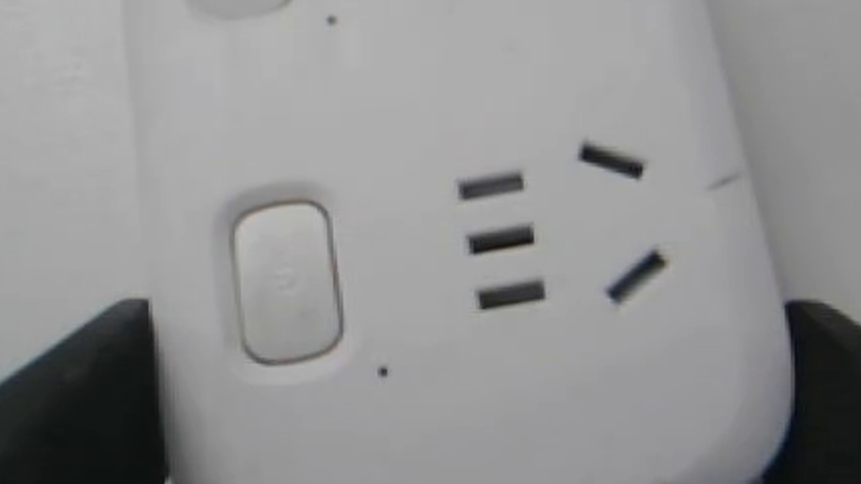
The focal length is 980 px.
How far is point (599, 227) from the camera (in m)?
0.121
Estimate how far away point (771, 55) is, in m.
0.153
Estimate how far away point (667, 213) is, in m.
0.121
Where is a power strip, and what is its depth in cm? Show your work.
Pixel: (466, 308)
Opposite edges: (140, 153), (725, 90)
Apparent size = √((725 - 140)² + (153 - 90)²) = 588 px
Real size ≈ 7.6 cm
Depth = focal length · real size / apparent size = 980 · 7.6 / 588 = 12.7 cm
